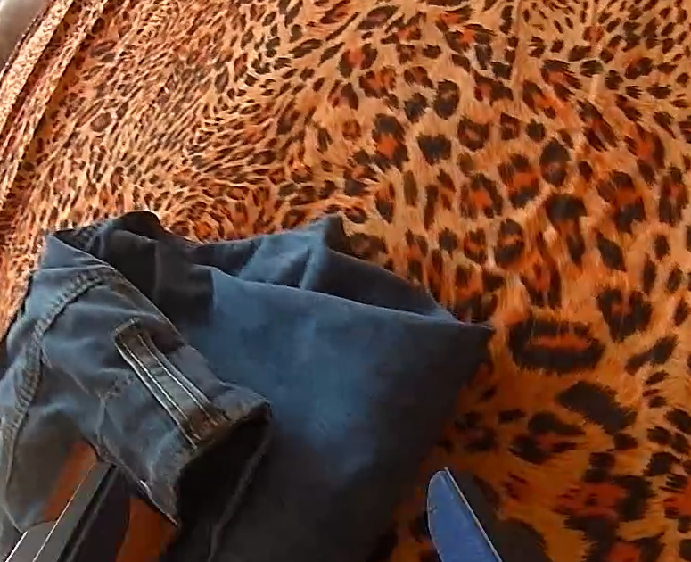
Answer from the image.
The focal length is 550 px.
(1) Give me the direct distance from the point at 23,17 to the point at 83,203. Use meters. Roughly is fine.
Solution: 0.63 m
(2) Give me the direct distance from the point at 62,106 to the point at 20,177. Use meters. Roughly is fine.
Solution: 0.08 m
(3) Give me the direct distance from the point at 10,141 to the point at 45,55. Use meters. Roughly is fine.
Solution: 0.12 m
(4) What's the camera depth reading for the point at 45,55? Use meters. Roughly is fine.
Solution: 0.52 m
